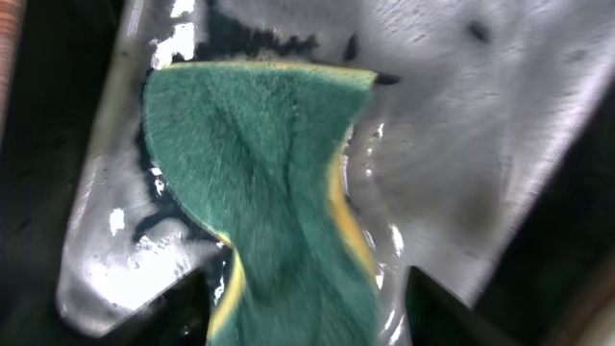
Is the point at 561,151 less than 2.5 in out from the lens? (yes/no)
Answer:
no
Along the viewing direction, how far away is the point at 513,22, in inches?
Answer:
around 4.5 in
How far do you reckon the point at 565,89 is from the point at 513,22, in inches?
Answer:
around 1.4 in
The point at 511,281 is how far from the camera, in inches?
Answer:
around 5.2 in
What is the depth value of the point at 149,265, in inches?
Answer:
around 5.2 in
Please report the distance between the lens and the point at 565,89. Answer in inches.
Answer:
around 4.8 in
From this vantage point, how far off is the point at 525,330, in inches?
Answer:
around 4.8 in
